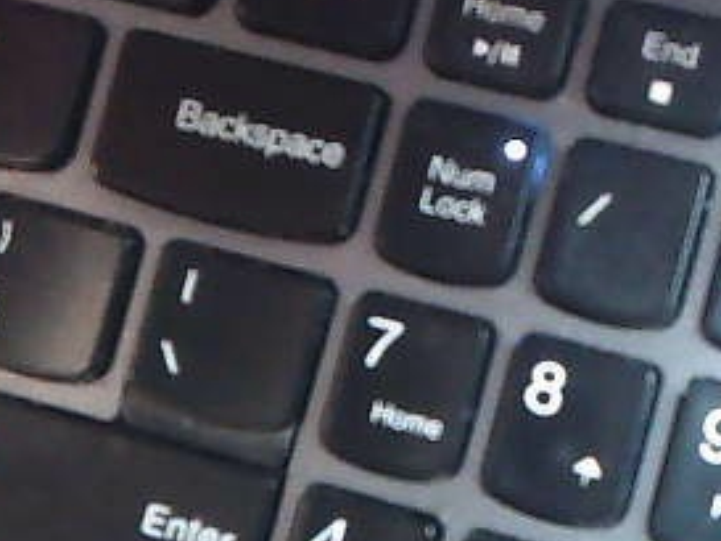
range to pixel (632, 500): 10cm
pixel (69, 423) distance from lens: 12cm
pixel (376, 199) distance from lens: 12cm
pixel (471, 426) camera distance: 11cm
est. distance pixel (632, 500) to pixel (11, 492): 6cm
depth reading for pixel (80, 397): 12cm
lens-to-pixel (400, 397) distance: 11cm
